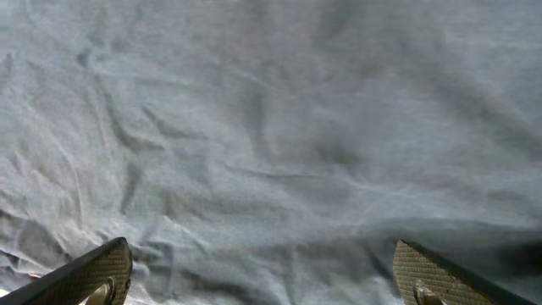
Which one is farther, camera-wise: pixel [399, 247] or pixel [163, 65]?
pixel [163, 65]

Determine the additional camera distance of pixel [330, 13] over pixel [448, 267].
approx. 2.6 centimetres

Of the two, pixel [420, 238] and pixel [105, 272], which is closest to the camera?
pixel [105, 272]

